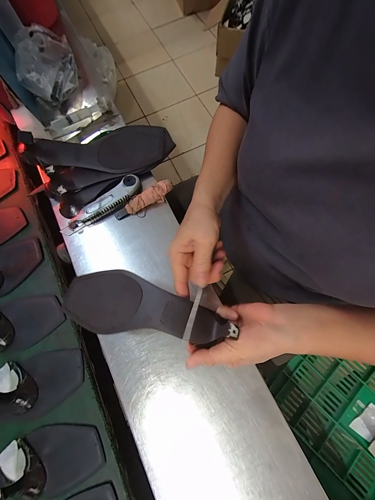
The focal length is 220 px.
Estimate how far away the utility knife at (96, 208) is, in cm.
39.4
